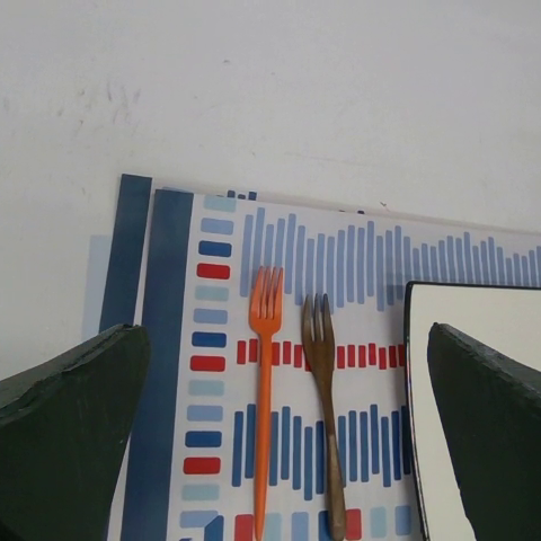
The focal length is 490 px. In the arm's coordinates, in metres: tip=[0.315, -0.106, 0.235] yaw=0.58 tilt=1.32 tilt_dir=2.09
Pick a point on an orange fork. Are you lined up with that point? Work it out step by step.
Orange fork: pixel (263, 406)
Going straight down, the gripper lands at: (211, 424)
Offset right in the picture: about 0.033 m
Offset up in the picture: about 0.013 m
Picture right, in the arm's axes = (cos(yaw), sin(yaw)) = (cos(0.58), sin(0.58)) = (0.836, 0.548)
Picture up, in the arm's axes = (-sin(yaw), cos(yaw)) = (-0.548, 0.836)
Move = offset right * picture right + offset up * picture up = 0.033 * (0.836, 0.548) + 0.013 * (-0.548, 0.836) = (0.020, 0.029) m
New position = tip + move = (0.315, -0.106) + (0.020, 0.029) = (0.335, -0.077) m
Distance to move = sqrt(0.020^2 + 0.029^2) = 0.035 m
Lined up (within 0.02 m)? 0.035 >= 0.02, so no
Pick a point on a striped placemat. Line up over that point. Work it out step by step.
Striped placemat: pixel (481, 265)
Going straight down, the gripper lands at: (211, 424)
Offset right in the picture: about 0.214 m
Offset up in the picture: about 0.137 m
Picture right, in the arm's axes = (cos(yaw), sin(yaw)) = (cos(0.58), sin(0.58)) = (0.836, 0.548)
Picture up, in the arm's axes = (-sin(yaw), cos(yaw)) = (-0.548, 0.836)
Move = offset right * picture right + offset up * picture up = 0.214 * (0.836, 0.548) + 0.137 * (-0.548, 0.836) = (0.104, 0.232) m
New position = tip + move = (0.315, -0.106) + (0.104, 0.232) = (0.419, 0.126) m
Distance to move = sqrt(0.104^2 + 0.232^2) = 0.254 m
Lined up to begin with (within 0.02 m)? 0.254 >= 0.02, so no
